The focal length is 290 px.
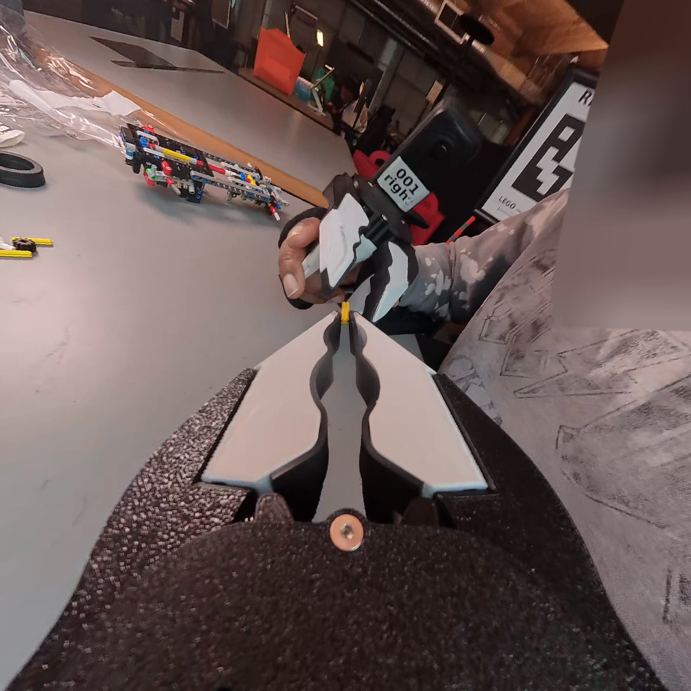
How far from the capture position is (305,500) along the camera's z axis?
0.650 feet

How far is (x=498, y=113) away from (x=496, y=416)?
6.511 m

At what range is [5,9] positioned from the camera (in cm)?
38.5

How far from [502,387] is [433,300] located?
0.630 ft

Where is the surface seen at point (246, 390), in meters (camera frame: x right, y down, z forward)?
(-0.030, 0.014, 0.088)

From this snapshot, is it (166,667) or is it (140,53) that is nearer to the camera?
(166,667)

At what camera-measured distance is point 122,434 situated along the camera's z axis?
0.178 m

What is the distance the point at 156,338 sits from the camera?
0.235 metres

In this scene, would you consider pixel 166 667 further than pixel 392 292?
No

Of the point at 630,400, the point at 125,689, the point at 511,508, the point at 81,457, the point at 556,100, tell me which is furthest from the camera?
the point at 556,100

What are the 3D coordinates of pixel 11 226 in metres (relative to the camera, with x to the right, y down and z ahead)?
(-0.283, -0.101, 0.246)

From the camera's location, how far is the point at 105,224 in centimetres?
30.0

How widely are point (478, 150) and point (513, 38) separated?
23.794 ft

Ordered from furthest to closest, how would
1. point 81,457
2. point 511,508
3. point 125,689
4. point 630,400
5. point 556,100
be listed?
point 556,100
point 630,400
point 81,457
point 511,508
point 125,689

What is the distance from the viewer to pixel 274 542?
5.0cm

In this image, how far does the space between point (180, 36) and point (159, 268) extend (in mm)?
4745

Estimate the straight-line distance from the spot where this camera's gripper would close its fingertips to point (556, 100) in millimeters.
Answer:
801

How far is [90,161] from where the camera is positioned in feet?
1.205

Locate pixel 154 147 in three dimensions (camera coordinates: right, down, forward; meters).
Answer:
(-0.233, -0.242, 0.355)

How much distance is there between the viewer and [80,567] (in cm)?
13.3

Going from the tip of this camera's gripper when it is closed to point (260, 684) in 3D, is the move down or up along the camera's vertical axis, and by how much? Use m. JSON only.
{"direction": "down", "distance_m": 0.058}

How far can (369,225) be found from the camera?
8.41 inches

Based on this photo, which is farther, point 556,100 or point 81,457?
point 556,100

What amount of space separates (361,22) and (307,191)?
605.1cm

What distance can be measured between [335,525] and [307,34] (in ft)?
18.721

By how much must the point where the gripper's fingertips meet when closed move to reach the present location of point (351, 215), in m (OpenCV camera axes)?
(0.004, -0.075, 0.046)

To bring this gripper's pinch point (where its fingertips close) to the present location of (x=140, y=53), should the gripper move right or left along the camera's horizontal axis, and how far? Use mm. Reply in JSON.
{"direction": "left", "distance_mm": 532}
